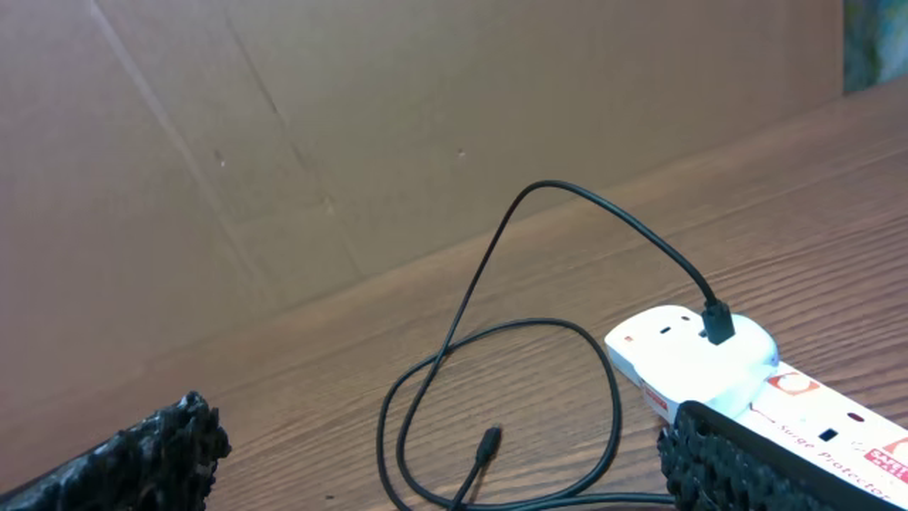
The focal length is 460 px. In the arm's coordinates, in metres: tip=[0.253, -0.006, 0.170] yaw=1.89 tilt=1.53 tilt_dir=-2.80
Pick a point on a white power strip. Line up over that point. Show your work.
White power strip: pixel (843, 437)
Going straight down, the gripper lands: below the image
Offset right in the image ≈ 0.130 m
Offset up in the image ≈ 0.082 m
Image right, in the arm's axes = (cos(yaw), sin(yaw)) = (cos(1.89), sin(1.89)) = (-0.314, 0.949)
Image up, in the arm's axes = (-sin(yaw), cos(yaw)) = (-0.949, -0.314)
Move = offset right × image right + offset up × image up = 0.130 × (-0.314, 0.949) + 0.082 × (-0.949, -0.314) = (-0.119, 0.098) m
New position = tip + move = (0.253, -0.006) + (-0.119, 0.098) = (0.134, 0.092) m
Length of the move = √((-0.119)² + 0.098²) = 0.154 m
Lined up before the move (within 0.02 m)? 0.154 ≥ 0.02, so no
